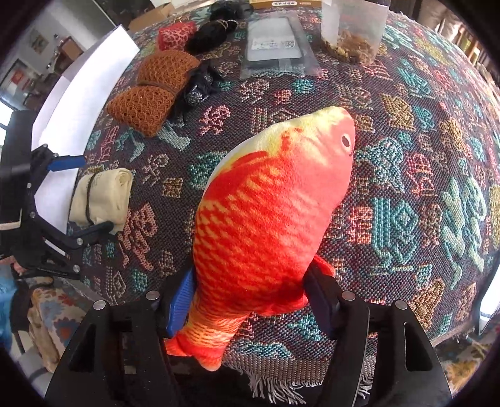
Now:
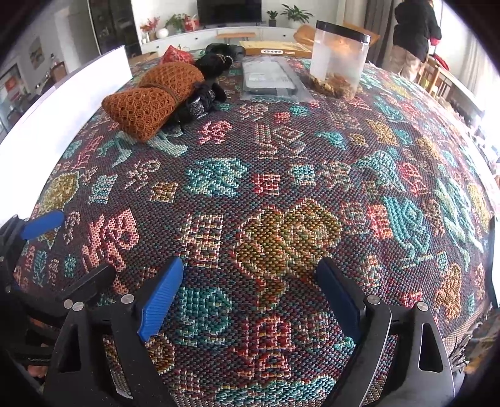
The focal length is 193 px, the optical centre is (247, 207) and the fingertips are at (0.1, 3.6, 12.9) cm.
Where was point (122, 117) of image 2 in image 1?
[127, 121]
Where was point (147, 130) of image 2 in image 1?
[151, 128]
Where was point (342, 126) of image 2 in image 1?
[349, 105]
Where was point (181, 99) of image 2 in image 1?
[178, 89]
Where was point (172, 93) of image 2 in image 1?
[168, 88]
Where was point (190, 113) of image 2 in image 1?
[189, 104]
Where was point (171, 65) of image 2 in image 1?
[163, 55]
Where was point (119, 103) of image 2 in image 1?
[121, 110]
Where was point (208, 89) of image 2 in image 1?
[204, 74]
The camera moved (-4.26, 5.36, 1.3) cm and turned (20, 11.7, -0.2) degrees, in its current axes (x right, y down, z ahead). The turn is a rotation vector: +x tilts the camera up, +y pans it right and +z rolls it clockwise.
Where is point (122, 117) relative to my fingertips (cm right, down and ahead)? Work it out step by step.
Same point in image 1: (127, 121)
Lens distortion: significant, but it mostly cancels in the depth
With the camera's turn undone = (127, 121) rotated by (-20, -11.7, 0.2) degrees = (80, 186)
Disparity in y = 186 − 117 = 69 px
Pixels from centre = 186 − 207 = -21 px
Depth = (focal length × move down − pixels from centre × move ahead) / disparity = (193 × 5.36 − (-21) × 1.3) / 69 = (1034.48 − (-27.3)) / 69 = 1061.78 / 69 = 15.4 cm
Right of the camera ≈ -13.0 cm
Down from the camera ≈ -9.3 cm
From the fingertips = (right, down, depth) − fingertips = (-13.0, -9.3, 15.4) − (0.1, 3.6, 12.9) = (-13.1, -12.9, 2.5) cm
Between the fingers? no
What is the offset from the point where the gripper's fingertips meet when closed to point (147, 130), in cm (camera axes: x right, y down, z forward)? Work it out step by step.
Same point in image 1: (151, 128)
Lens distortion: significant, but it mostly cancels in the depth
With the camera's turn undone = (151, 128) rotated by (-20, -11.7, 0.2) degrees = (106, 194)
Disparity in y = 194 − 130 = 64 px
Pixels from centre = 194 − 207 = -13 px
Depth = (focal length × move down − pixels from centre × move ahead) / disparity = (193 × 5.36 − (-13) × 1.3) / 64 = (1034.48 − (-16.9)) / 64 = 1051.38 / 64 = 16.4 cm
Right of the camera ≈ -10.1 cm
Down from the camera ≈ -7.8 cm
From the fingertips = (right, down, depth) − fingertips = (-10.1, -7.8, 16.4) − (0.1, 3.6, 12.9) = (-10.2, -11.4, 3.5) cm
Between the fingers? no
